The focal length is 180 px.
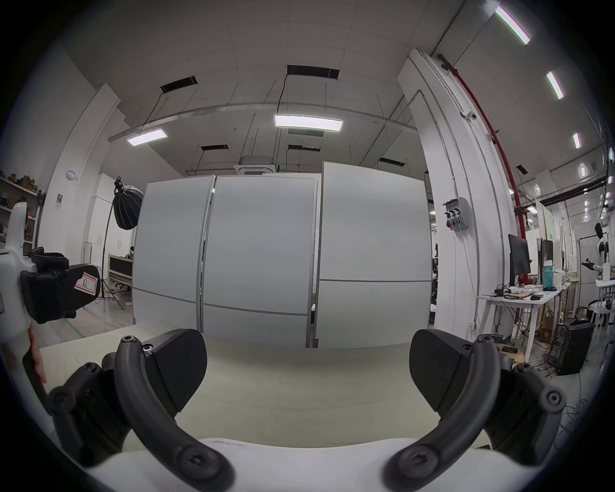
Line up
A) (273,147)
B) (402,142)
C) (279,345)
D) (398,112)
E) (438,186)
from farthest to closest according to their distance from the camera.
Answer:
1. (273,147)
2. (402,142)
3. (398,112)
4. (438,186)
5. (279,345)

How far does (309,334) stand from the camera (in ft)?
4.859

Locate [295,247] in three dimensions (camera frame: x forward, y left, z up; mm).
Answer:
(1579, 103, -11)

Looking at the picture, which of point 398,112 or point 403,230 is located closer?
point 403,230

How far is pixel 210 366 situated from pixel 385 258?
156.8 cm

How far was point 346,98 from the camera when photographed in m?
3.865

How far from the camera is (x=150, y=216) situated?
1557 mm

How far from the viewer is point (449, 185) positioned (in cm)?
201.4

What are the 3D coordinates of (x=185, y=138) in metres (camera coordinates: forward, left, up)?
(5.239, 4.726, 4.213)

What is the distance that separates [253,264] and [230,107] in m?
4.155

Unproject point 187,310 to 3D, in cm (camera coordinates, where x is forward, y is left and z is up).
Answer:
(144.4, 115.1, -61.7)

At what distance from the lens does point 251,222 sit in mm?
1601

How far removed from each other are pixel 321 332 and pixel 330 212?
1062 mm

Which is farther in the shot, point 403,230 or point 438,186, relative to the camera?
point 438,186

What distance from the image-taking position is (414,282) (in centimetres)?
156.1

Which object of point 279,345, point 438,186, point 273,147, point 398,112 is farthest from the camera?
point 273,147

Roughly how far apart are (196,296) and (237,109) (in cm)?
430.0

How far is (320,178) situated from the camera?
1718 mm

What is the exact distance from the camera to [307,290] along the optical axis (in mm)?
1529

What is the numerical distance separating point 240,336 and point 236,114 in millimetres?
6164

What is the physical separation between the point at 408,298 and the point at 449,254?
3.821ft

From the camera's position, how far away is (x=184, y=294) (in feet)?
4.809

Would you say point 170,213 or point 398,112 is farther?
point 398,112
